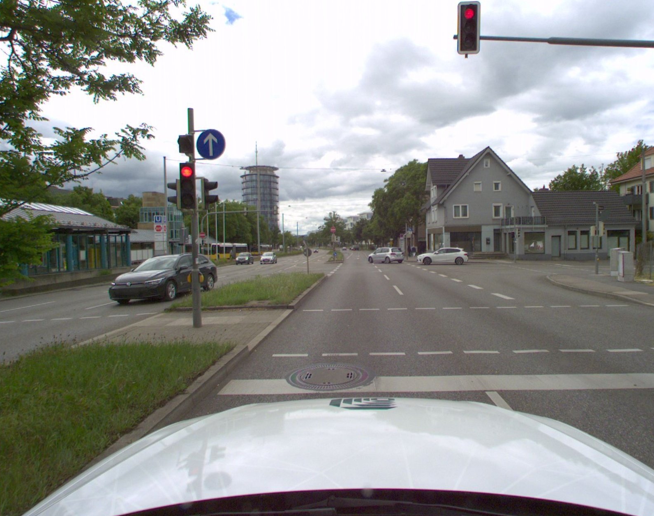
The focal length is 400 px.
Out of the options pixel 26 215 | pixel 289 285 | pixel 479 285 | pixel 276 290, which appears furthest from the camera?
pixel 479 285

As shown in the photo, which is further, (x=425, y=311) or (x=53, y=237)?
(x=425, y=311)

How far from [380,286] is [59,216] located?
41.0 ft

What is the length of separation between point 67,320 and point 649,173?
5209 cm

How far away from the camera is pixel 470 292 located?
13.1m

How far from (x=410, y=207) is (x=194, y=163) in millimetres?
51448

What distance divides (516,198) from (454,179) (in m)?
7.09

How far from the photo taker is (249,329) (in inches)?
301

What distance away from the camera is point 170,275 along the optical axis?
1308 centimetres

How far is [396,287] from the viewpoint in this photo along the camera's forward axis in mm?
14872

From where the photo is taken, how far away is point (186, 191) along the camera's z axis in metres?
7.73

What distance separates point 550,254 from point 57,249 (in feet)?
138

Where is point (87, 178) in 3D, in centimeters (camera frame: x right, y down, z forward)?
(-211, -70, 372)

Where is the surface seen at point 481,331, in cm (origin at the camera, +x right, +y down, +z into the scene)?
(281, 130, 697)

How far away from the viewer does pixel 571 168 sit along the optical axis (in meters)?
48.0

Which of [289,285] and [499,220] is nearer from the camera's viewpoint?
[289,285]

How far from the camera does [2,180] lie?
3.78 metres

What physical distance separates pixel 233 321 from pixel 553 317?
672 cm

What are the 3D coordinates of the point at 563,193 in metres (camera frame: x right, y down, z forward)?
(25.35, -6.74, 40.36)

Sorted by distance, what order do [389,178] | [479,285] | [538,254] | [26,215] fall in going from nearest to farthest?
[26,215] < [479,285] < [538,254] < [389,178]

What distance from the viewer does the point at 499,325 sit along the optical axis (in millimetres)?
7464

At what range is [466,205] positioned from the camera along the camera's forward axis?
139 ft
